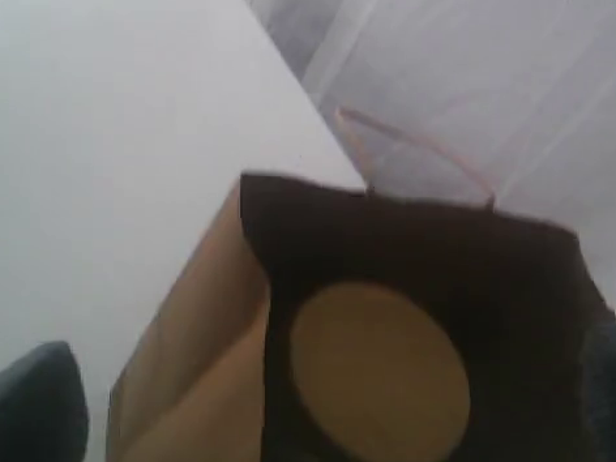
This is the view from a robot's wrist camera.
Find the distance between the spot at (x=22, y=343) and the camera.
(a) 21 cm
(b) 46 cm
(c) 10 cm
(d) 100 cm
b
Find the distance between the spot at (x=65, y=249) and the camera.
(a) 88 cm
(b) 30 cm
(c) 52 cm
c
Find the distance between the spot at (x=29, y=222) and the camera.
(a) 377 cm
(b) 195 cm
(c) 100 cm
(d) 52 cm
d
